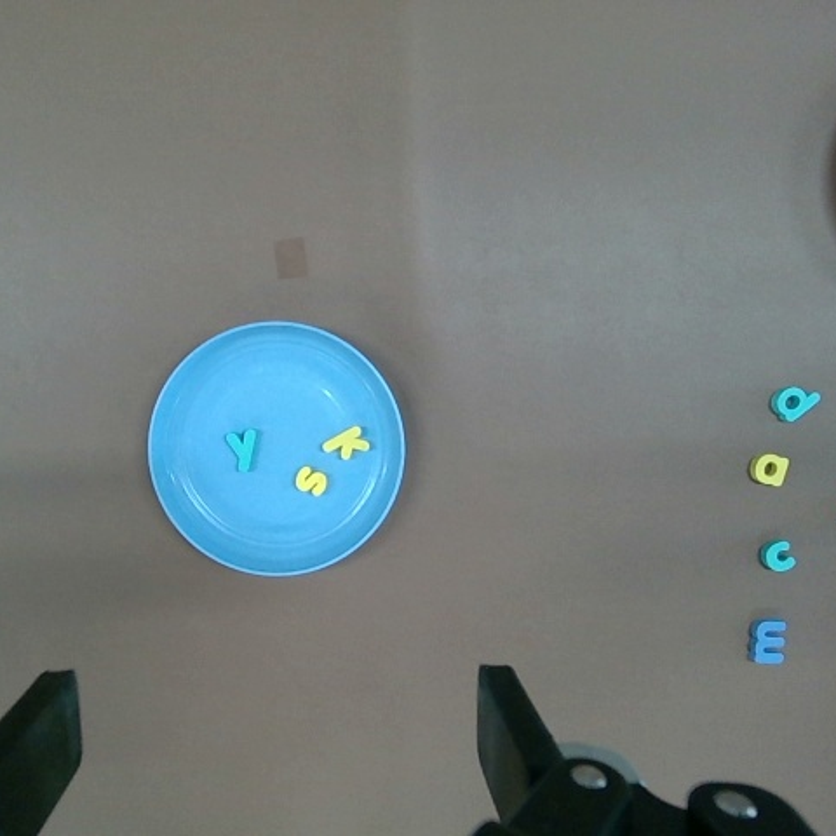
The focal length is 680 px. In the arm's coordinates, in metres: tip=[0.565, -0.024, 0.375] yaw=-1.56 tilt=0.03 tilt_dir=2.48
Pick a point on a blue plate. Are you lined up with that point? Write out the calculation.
Blue plate: pixel (216, 391)
Spot straight below the gripper: (320, 452)
Offset right in the image ≈ -0.079 m
Offset up in the image ≈ 0.050 m
Image right, in the arm's axes = (cos(yaw), sin(yaw)) = (cos(-1.56), sin(-1.56)) = (0.011, -1.000)
Image up, in the arm's axes = (-sin(yaw), cos(yaw)) = (1.000, 0.011)
Move = offset right · image right + offset up · image up = -0.079 · (0.011, -1.000) + 0.050 · (1.000, 0.011) = (0.049, 0.080) m
New position = tip + move = (0.565, -0.024) + (0.049, 0.080) = (0.614, 0.056) m
Length of the move = √(0.049² + 0.080²) = 0.094 m
Lined up (within 0.02 m)? 0.094 ≥ 0.02, so no
